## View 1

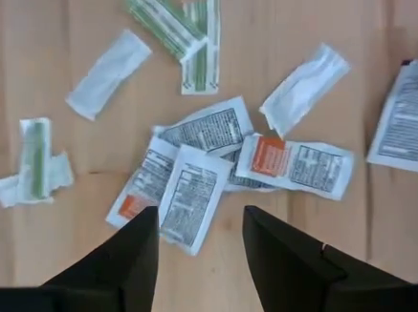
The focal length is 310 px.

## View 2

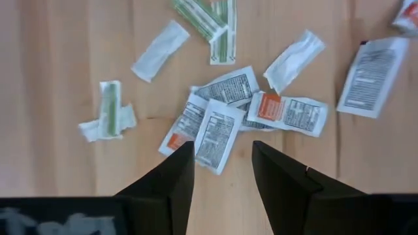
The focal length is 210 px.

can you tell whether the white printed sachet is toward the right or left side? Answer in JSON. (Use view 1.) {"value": "right"}
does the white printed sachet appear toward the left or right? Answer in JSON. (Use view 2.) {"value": "right"}
